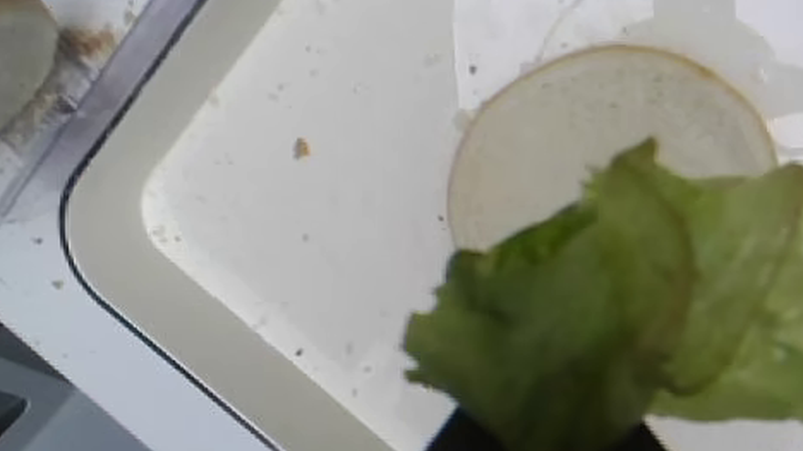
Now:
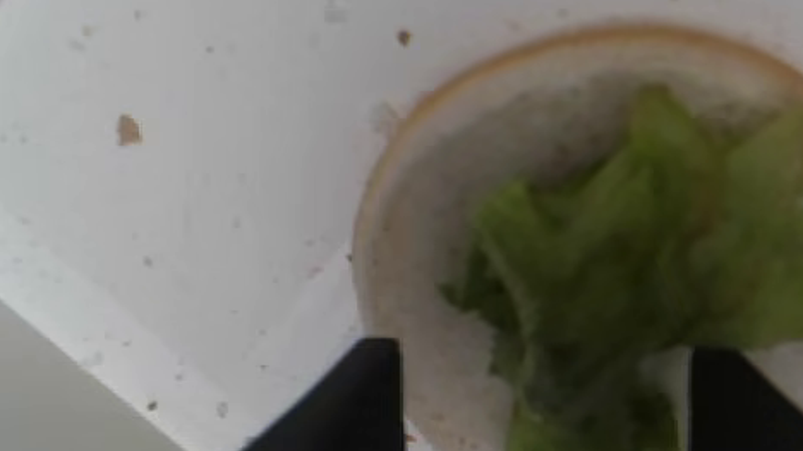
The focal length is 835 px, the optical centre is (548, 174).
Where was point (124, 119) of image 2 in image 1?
[299, 140]
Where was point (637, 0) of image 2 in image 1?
[604, 35]
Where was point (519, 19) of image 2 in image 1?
[538, 52]
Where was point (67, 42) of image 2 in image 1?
[267, 95]
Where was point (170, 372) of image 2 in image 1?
[314, 323]
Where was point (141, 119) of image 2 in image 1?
[310, 140]
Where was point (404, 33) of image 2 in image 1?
[472, 67]
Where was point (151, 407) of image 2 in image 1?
[298, 354]
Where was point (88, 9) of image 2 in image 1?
[282, 73]
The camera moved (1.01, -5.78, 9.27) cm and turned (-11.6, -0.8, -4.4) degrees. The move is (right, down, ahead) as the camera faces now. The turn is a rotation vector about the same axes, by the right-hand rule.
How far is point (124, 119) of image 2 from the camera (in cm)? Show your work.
In image 1: (299, 140)
Lens distortion: small
With the camera's turn undone = (299, 140) rotated by (11.6, 0.8, 4.4) degrees = (314, -52)
Shift in x = 314 - 124 = 190 px
Pixels from centre = 314 - 548 = -234 px
Depth = (focal length * move right - pixels from centre * move ahead) / shift = (835 * 1.01 - (-234) * 9.27) / 190 = (843.35 - (-2169.18)) / 190 = 3012.53 / 190 = 15.9 cm
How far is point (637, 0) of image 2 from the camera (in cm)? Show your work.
In image 1: (604, 35)
Lens distortion: small
With the camera's turn undone = (604, 35) rotated by (11.6, 0.8, 4.4) degrees = (637, -142)
Shift in y = -142 - 0 = -142 px
Pixels from centre = -142 - 174 = -316 px
Depth = (focal length * move down - pixels from centre * move ahead) / shift = (835 * (-5.78) - (-316) * 9.27) / (-142) = (-4826.3 - (-2929.32)) / (-142) = -1896.98 / (-142) = 13.4 cm
